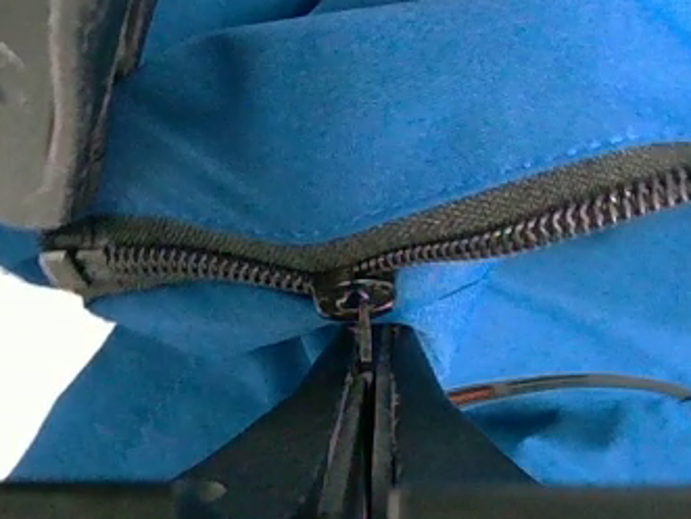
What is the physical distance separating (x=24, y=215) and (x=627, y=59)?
9.2 cm

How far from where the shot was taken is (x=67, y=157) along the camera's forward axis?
10.5 cm

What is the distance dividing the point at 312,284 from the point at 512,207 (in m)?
0.033

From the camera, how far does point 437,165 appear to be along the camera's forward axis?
11.9 centimetres

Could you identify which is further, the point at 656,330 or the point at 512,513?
the point at 656,330

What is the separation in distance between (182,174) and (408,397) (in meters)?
0.055

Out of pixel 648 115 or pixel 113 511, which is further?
pixel 648 115

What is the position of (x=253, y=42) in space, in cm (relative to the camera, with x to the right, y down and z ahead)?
(-1.4, -3.4, 13.0)

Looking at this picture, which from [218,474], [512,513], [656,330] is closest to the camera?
[512,513]

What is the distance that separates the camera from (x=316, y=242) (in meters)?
0.124

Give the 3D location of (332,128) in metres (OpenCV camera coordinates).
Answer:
(-0.002, -0.020, 0.124)

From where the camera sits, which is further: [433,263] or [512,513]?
[433,263]

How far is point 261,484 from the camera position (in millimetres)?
77

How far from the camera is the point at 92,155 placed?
0.114 m

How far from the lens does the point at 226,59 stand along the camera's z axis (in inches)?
5.17

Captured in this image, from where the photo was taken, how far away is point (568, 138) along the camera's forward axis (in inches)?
4.59

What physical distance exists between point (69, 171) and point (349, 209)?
3.9cm

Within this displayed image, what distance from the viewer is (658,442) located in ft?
0.817

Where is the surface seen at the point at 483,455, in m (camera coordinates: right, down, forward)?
(0.015, 0.021, 0.085)

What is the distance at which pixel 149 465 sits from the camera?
0.558 ft

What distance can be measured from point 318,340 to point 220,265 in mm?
24

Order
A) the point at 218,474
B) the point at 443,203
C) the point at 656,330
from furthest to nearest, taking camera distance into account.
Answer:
the point at 656,330 > the point at 443,203 > the point at 218,474
